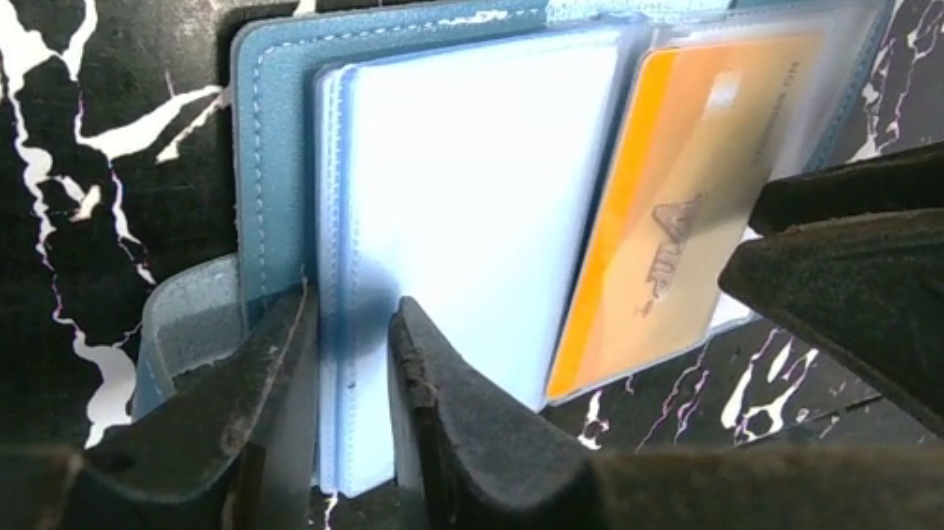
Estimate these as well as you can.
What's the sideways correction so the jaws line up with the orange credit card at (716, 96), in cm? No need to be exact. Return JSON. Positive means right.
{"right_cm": 8}

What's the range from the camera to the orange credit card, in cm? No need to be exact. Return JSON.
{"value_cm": 17}

